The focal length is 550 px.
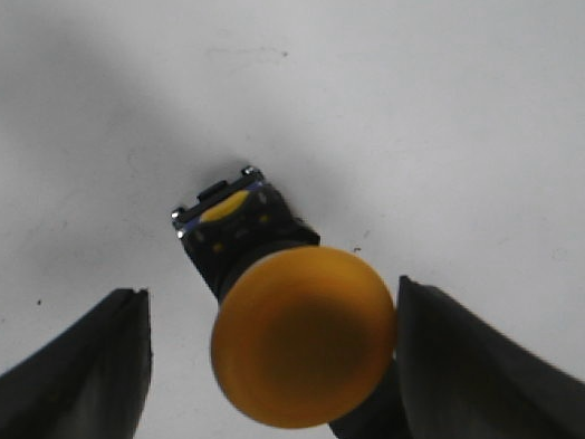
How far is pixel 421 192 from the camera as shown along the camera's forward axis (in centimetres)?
19.8

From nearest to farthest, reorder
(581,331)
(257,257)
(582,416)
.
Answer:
1. (582,416)
2. (257,257)
3. (581,331)

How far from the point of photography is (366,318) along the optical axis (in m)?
0.110

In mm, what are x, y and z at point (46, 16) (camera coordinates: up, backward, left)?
(55, -147, 67)

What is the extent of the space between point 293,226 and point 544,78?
119 mm

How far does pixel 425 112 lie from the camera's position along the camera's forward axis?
19.0 cm

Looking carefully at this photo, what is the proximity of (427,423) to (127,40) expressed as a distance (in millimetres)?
124

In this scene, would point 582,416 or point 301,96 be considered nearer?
point 582,416

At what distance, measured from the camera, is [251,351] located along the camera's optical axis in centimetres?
10.5

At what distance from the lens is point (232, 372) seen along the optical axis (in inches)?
4.16

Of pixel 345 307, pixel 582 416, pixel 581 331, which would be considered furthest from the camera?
pixel 581 331

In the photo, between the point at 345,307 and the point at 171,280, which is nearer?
the point at 345,307

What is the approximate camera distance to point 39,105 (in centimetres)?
15.2

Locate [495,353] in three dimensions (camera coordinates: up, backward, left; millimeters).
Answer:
(-20, -86, -31)

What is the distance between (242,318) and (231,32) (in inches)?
3.75

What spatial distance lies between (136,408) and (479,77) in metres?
0.154

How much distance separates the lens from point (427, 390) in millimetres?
104

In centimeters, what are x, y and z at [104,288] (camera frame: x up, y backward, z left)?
(-2.2, -17.2, 5.9)

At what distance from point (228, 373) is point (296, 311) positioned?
1.8 centimetres

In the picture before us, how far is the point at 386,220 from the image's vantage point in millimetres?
197

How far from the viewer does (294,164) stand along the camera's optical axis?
0.180m

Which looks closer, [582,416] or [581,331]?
[582,416]

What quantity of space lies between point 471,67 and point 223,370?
0.139m
